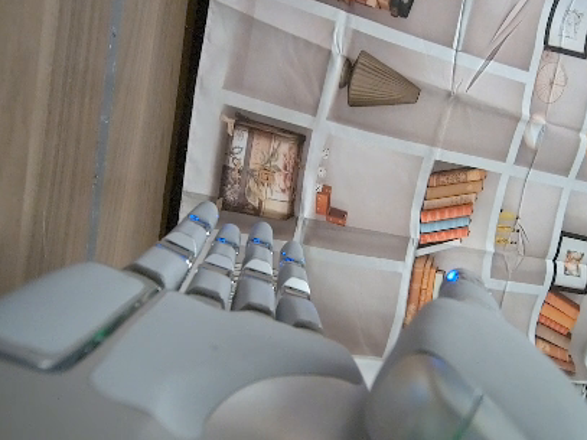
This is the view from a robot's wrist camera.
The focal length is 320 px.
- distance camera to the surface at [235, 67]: 47.7 centimetres
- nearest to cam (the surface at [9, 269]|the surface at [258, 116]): The surface at [9, 269]
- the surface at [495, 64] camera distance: 52.9 centimetres
